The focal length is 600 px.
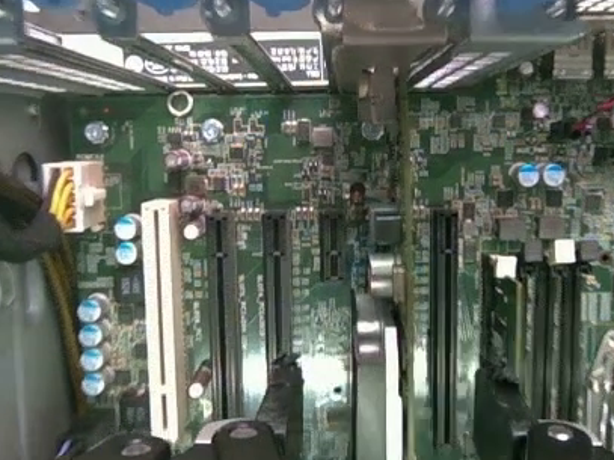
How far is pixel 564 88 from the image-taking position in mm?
208

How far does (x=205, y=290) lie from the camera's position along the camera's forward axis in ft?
0.751

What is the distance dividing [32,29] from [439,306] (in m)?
0.163

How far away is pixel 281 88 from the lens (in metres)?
0.212

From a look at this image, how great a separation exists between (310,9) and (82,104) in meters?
0.141

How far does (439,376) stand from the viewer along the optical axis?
227mm

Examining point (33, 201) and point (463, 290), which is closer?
point (33, 201)

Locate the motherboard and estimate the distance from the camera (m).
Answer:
(605, 160), 0.212 m

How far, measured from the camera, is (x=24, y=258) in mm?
177

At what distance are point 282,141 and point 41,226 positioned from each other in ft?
0.279

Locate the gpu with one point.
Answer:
(377, 417)

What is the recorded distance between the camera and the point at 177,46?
129mm

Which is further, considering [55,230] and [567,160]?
[567,160]

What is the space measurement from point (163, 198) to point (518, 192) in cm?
13.2

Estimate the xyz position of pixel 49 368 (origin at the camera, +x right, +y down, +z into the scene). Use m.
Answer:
(-0.092, 0.050, 0.225)

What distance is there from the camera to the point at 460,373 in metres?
0.226

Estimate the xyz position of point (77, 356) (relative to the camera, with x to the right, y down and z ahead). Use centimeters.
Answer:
(-8.6, 4.7, 23.4)

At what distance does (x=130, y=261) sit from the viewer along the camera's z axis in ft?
0.728
